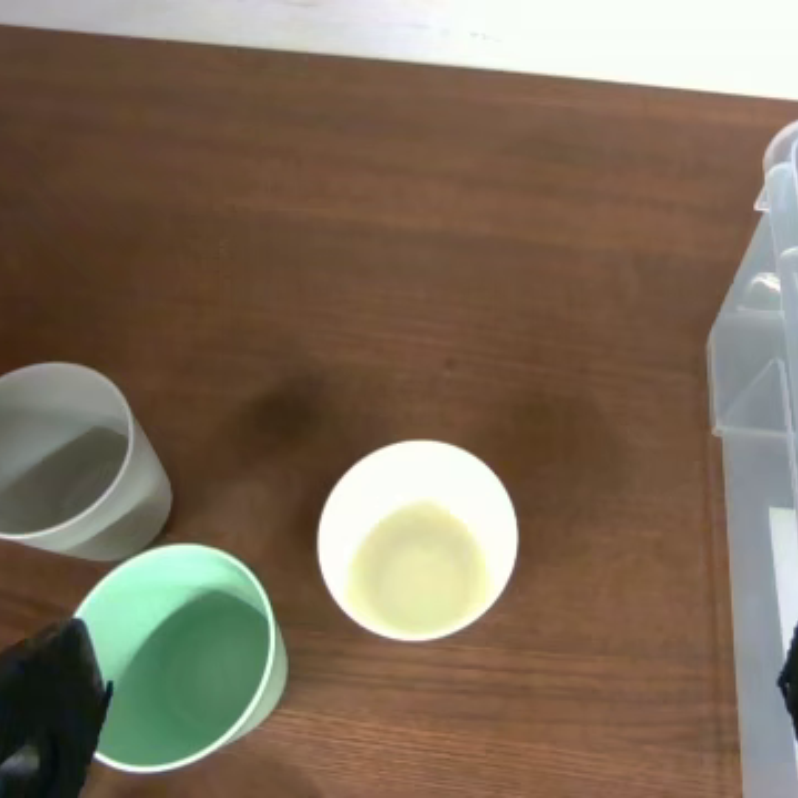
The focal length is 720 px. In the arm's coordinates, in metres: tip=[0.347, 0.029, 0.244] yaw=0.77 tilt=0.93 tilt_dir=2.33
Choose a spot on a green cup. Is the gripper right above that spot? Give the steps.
Green cup: at (185, 661)
Where the gripper would land: (442, 736)
Offset right in the picture: about -0.119 m
Offset up in the picture: about 0.029 m
Picture right, in the arm's axes = (cos(yaw), sin(yaw)) = (cos(0.77), sin(0.77)) = (0.718, 0.696)
Picture up, in the arm's axes = (-sin(yaw), cos(yaw)) = (-0.696, 0.718)
Move = offset right * picture right + offset up * picture up = -0.119 * (0.718, 0.696) + 0.029 * (-0.696, 0.718) = (-0.106, -0.062) m
New position = tip + move = (0.347, 0.029) + (-0.106, -0.062) = (0.241, -0.033) m
Distance to move = sqrt((-0.106)^2 + (-0.062)^2) = 0.123 m
Lined up (within 0.02 m)? 0.123 >= 0.02, so no
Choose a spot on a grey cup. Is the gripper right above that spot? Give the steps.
Grey cup: at (41, 462)
Where the gripper would land: (442, 736)
Offset right in the picture: about -0.196 m
Offset up in the picture: about 0.116 m
Picture right, in the arm's axes = (cos(yaw), sin(yaw)) = (cos(0.77), sin(0.77)) = (0.718, 0.696)
Picture up, in the arm's axes = (-sin(yaw), cos(yaw)) = (-0.696, 0.718)
Move = offset right * picture right + offset up * picture up = -0.196 * (0.718, 0.696) + 0.116 * (-0.696, 0.718) = (-0.221, -0.053) m
New position = tip + move = (0.347, 0.029) + (-0.221, -0.053) = (0.126, -0.024) m
Distance to move = sqrt((-0.221)^2 + (-0.053)^2) = 0.227 m
Lined up (within 0.02 m)? 0.227 >= 0.02, so no
